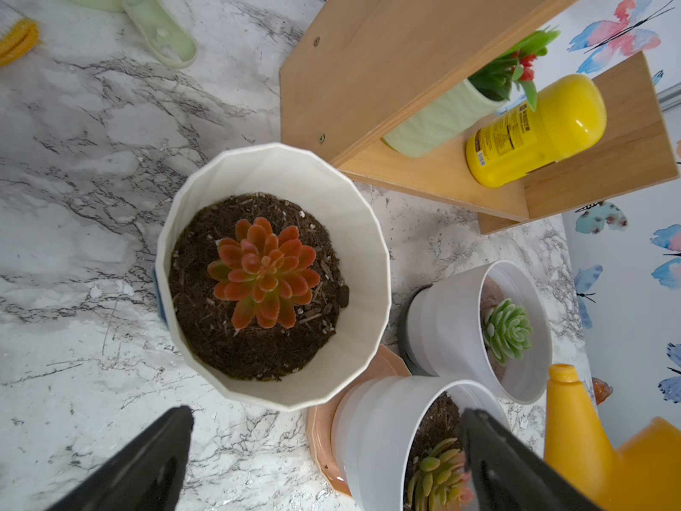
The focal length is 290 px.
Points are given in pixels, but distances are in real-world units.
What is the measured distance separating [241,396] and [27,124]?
24.7cm

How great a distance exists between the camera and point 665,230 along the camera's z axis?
25.32 inches

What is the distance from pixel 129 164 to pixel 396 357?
12.29 inches

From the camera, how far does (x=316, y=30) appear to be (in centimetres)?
28.3

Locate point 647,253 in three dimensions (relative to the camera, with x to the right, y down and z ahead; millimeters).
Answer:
(667, -4, 660)

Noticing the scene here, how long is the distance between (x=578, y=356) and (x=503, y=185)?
0.484 m

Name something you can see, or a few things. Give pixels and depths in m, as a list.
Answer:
- peach saucer (319, 438): 0.270 m
- cream ribbed pot (360, 248): 0.215 m
- succulent (265, 274): 0.165 m
- pale green rosette (505, 328): 0.289 m

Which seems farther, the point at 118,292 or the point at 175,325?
the point at 118,292

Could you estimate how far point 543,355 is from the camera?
0.321 m

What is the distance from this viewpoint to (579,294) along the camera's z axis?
74.6cm

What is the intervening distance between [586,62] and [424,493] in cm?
74.5

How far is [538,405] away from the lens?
1.669ft

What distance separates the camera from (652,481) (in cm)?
17.3

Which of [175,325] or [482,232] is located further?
[482,232]

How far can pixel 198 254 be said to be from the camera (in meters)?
0.174

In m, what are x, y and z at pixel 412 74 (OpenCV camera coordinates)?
(0.046, -0.108, 0.188)

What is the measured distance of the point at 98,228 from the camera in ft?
0.688

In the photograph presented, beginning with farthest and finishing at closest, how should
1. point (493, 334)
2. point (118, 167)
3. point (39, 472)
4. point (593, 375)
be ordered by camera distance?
point (593, 375) > point (493, 334) > point (118, 167) > point (39, 472)
